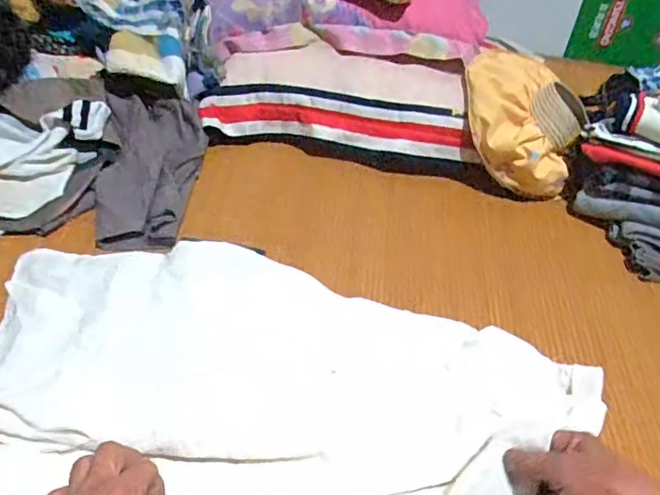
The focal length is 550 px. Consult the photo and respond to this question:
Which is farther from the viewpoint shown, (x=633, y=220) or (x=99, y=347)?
(x=633, y=220)

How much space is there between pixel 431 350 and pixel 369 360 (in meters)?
0.065

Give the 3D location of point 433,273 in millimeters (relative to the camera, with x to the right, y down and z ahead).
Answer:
(125, 31, 660)

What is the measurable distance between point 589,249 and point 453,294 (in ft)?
0.663

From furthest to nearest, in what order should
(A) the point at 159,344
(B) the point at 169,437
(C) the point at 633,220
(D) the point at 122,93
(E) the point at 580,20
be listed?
(E) the point at 580,20, (D) the point at 122,93, (C) the point at 633,220, (A) the point at 159,344, (B) the point at 169,437

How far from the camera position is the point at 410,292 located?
2.100ft

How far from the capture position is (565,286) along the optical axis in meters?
0.656

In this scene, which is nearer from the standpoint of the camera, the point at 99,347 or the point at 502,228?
the point at 99,347

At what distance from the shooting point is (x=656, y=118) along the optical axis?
2.169ft

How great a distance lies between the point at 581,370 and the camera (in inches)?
21.84

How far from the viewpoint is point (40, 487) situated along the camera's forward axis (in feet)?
1.435

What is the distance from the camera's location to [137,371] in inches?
19.70

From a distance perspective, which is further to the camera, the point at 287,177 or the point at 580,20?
the point at 580,20

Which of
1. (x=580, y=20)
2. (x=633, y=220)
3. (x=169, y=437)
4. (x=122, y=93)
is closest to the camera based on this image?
(x=169, y=437)

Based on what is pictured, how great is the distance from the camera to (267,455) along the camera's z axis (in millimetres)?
469

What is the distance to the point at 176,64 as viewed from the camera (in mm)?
752

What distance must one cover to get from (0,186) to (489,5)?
890mm

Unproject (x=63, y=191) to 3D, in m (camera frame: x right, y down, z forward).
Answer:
(-0.326, -0.068, 0.669)

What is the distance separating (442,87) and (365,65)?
112 millimetres

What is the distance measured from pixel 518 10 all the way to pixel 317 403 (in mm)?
870

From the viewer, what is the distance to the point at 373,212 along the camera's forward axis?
0.704 m

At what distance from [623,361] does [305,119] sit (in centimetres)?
49.8

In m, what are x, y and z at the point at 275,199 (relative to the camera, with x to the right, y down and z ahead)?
(-0.071, -0.063, 0.708)
